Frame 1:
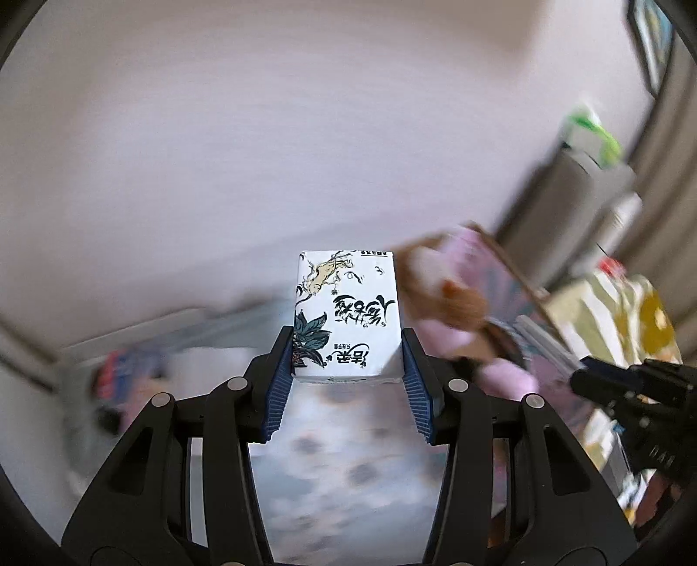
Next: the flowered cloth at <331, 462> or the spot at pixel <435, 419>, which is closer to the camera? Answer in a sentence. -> The spot at pixel <435, 419> is in front.
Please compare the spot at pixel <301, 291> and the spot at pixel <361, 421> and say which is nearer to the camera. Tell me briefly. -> Should be the spot at pixel <301, 291>.
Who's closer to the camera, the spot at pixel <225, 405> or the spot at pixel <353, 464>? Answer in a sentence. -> Pretty sure it's the spot at pixel <225, 405>.
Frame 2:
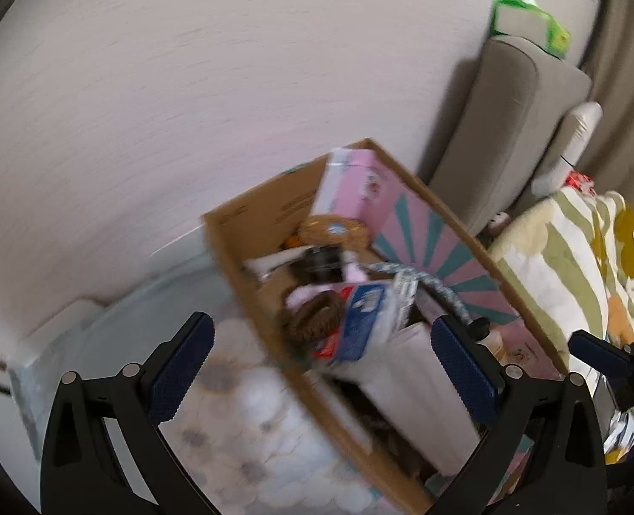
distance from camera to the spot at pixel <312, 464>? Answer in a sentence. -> Its depth is about 6.8 in.
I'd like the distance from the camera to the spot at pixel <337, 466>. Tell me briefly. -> About 6.8 in.
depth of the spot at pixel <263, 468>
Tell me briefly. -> Close to 6.7 in.
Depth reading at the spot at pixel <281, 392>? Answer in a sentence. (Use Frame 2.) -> The depth is 8.1 in.
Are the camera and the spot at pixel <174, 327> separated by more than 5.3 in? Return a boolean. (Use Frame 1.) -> True
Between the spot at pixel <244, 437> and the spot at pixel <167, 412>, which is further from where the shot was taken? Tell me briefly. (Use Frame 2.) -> The spot at pixel <244, 437>, by depth.
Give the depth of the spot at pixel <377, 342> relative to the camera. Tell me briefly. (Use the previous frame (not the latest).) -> Around 4.3 in.
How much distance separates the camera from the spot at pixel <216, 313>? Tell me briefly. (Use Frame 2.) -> 9.5 in.
